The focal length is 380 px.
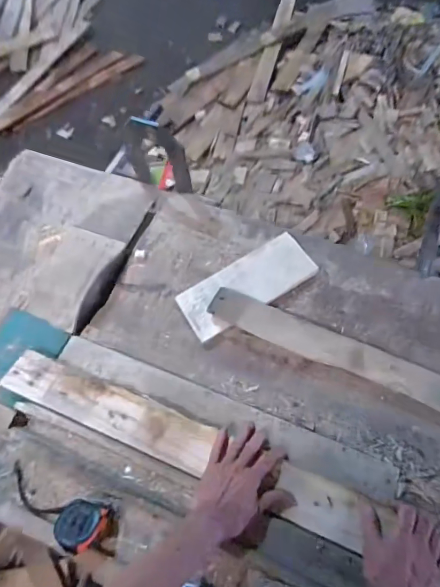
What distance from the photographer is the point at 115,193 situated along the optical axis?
959 millimetres

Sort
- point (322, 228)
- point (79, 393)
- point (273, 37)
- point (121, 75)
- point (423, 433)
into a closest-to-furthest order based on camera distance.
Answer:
point (423, 433)
point (79, 393)
point (322, 228)
point (273, 37)
point (121, 75)

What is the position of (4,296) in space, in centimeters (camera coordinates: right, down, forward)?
(-46.0, 0.5, 85.1)

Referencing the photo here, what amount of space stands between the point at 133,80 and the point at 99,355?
2.112m

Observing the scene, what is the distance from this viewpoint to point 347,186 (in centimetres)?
148.7

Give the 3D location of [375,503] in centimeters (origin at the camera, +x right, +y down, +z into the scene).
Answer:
(23.5, 31.8, 57.3)

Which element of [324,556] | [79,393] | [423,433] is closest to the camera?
[324,556]

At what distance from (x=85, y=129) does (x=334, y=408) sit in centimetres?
209.1

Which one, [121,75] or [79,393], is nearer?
[79,393]

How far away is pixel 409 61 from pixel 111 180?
59.79 inches

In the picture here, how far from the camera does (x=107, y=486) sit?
62.2 cm

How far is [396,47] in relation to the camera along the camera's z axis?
5.513ft

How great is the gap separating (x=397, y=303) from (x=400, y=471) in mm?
308

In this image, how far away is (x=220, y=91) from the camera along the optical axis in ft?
6.598

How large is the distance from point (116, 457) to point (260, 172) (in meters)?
1.364

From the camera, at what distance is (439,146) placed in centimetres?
156.6

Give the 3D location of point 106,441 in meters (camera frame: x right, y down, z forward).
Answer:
(-0.188, 0.247, 0.658)

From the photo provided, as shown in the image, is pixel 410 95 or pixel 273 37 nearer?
pixel 410 95

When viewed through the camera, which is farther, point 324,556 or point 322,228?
point 322,228

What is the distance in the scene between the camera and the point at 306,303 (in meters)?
0.764

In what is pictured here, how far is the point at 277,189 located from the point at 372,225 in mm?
427

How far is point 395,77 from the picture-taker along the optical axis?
1628 millimetres

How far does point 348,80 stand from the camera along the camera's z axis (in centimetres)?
161.1
